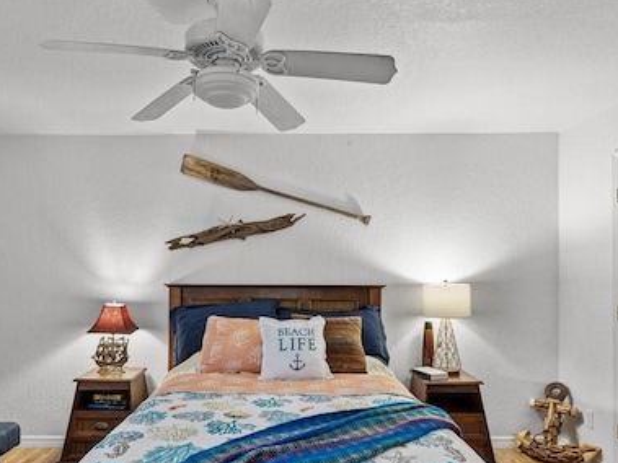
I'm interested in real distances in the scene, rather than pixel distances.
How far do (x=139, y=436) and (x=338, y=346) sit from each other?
1.65 metres

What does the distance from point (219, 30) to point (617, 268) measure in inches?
119

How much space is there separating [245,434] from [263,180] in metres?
2.52

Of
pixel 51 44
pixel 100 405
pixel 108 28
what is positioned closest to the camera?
pixel 51 44

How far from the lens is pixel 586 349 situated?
12.8 feet

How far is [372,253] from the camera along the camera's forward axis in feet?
14.0

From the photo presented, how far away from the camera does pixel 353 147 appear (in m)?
4.31

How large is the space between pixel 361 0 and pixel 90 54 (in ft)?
4.53

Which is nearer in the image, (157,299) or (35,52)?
(35,52)

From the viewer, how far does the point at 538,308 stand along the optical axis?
168 inches

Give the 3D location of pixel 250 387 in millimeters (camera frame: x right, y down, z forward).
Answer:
(-319, 841, 2887)

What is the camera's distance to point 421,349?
4197 mm

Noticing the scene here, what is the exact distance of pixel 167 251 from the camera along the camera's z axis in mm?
4184

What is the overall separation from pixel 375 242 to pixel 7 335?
2.92 metres

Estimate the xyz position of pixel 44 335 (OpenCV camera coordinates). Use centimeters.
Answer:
(-203, 80, 406)

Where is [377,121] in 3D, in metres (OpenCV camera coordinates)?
(0.48, -0.77, 3.98)

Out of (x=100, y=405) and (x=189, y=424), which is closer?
(x=189, y=424)

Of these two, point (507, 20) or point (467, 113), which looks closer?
point (507, 20)

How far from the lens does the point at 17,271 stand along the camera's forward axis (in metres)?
4.10

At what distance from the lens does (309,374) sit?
3.13 meters

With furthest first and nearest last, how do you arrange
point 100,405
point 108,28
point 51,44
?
1. point 100,405
2. point 108,28
3. point 51,44

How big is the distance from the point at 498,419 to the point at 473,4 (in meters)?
3.08

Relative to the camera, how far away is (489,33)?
2.64 m
